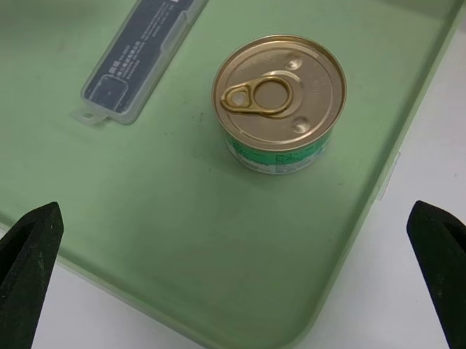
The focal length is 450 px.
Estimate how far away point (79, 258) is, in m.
0.26
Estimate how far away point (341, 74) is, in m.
0.22
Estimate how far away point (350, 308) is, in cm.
23.1
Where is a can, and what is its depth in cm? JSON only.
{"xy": [279, 85], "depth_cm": 23.0}
